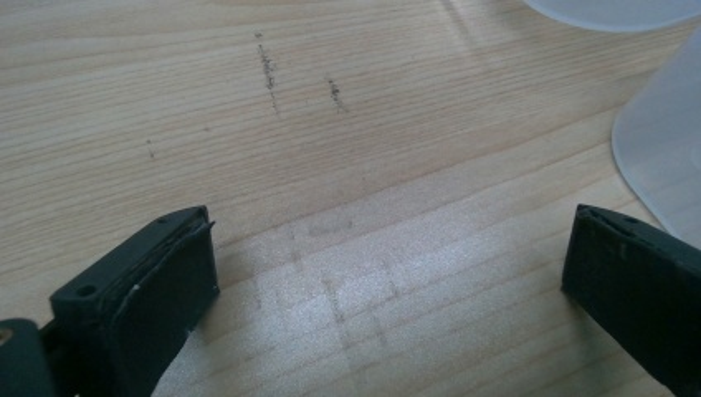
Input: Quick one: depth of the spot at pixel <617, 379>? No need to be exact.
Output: About 9 cm
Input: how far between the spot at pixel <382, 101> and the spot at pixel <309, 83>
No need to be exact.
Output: About 3 cm
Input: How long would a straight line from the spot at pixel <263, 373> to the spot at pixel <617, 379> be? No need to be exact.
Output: About 9 cm
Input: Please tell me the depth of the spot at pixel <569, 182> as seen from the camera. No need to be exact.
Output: About 11 cm
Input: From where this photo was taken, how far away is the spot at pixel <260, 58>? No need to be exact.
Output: About 13 cm
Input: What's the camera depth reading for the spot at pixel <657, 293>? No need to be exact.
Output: About 6 cm
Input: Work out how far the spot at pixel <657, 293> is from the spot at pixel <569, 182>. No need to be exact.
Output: About 5 cm
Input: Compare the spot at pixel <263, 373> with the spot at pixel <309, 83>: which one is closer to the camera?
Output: The spot at pixel <263, 373>
